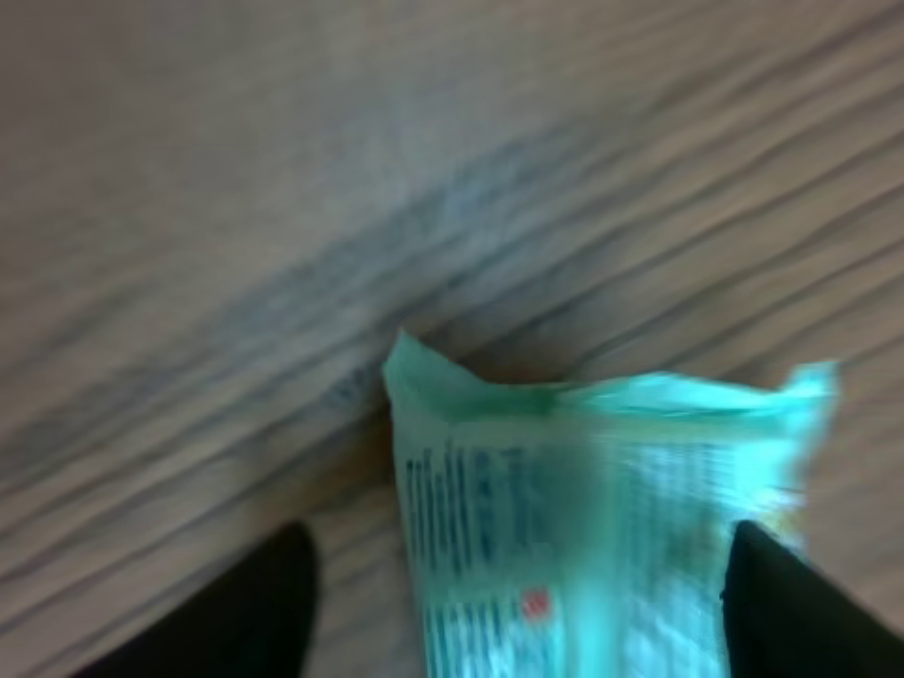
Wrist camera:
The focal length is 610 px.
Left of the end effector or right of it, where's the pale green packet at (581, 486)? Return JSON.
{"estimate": "right"}
